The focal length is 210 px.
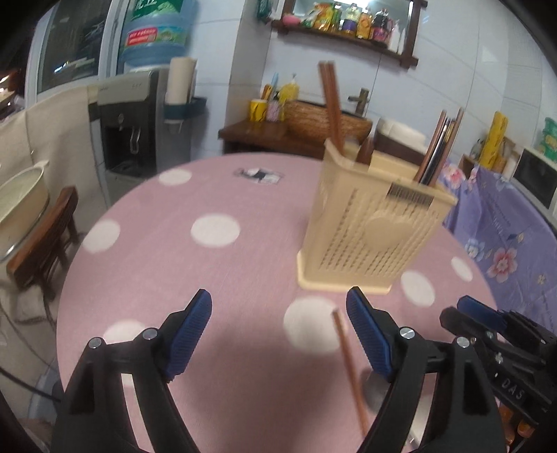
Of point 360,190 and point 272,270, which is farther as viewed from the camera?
point 272,270

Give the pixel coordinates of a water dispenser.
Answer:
[136, 115]

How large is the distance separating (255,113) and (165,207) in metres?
0.815

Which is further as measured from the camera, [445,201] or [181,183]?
[181,183]

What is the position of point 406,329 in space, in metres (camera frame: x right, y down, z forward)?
(0.053, 0.040, 0.071)

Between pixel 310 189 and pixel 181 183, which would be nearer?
pixel 181 183

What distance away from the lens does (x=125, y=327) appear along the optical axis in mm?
159

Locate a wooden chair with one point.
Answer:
[45, 237]

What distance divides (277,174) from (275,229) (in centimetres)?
19.9

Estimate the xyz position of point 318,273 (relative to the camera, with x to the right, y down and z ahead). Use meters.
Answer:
(0.044, 0.045, 0.232)

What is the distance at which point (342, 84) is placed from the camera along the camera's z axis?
882 mm

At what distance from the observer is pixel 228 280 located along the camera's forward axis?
9.27 inches

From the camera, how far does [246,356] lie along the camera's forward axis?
17.1 centimetres

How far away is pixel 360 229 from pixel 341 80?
3.544 feet

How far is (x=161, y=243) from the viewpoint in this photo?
0.845 feet

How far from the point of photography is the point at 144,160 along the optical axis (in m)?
0.638

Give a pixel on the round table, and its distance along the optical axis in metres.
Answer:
[181, 265], 0.238 metres

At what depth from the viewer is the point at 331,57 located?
800 millimetres

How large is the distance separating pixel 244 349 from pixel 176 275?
116 millimetres

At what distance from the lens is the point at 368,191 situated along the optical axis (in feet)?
0.524

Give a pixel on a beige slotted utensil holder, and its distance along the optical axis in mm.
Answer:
(373, 227), 183 mm
